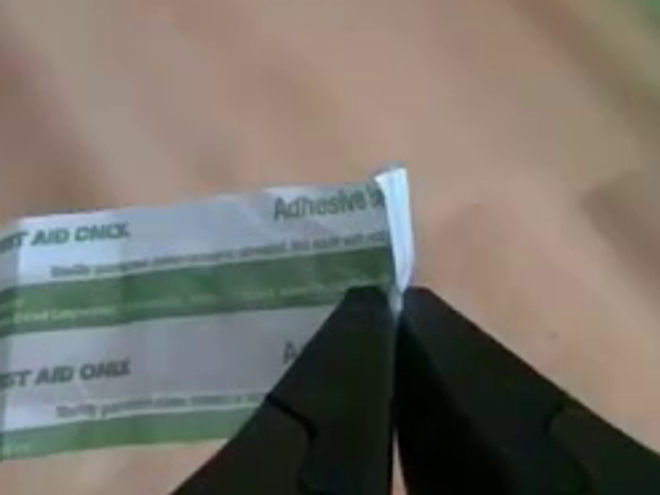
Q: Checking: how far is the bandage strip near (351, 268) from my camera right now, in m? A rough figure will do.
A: 0.11 metres
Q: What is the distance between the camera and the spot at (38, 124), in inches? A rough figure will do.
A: 13 inches
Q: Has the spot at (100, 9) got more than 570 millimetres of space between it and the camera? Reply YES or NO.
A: NO
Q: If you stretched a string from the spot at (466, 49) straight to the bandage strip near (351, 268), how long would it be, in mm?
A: 244 millimetres
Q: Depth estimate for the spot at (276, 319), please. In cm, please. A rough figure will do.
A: 11 centimetres
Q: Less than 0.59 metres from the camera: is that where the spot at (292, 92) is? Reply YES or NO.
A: YES
